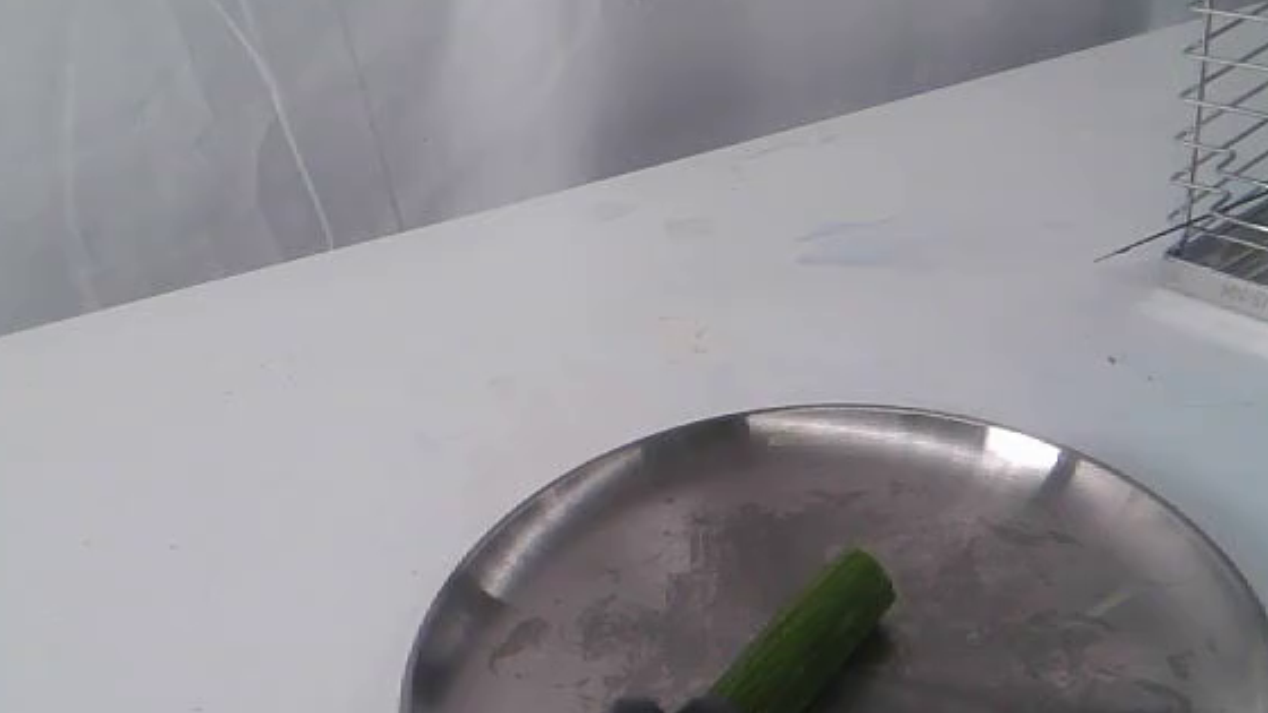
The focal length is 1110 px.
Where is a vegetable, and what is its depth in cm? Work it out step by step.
Pixel: (811, 637)
Endpoints: (773, 621), (836, 673)
Apparent span = sqrt((836 - 773)^2 + (673 - 621)^2) = 82 px
Actual span: about 2.4 cm
Distance from the camera = focal length * actual span / apparent span = 1110 * 2.4 / 82 = 32.5 cm
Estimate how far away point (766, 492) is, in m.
0.42
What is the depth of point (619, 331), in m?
0.55
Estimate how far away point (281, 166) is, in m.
0.70
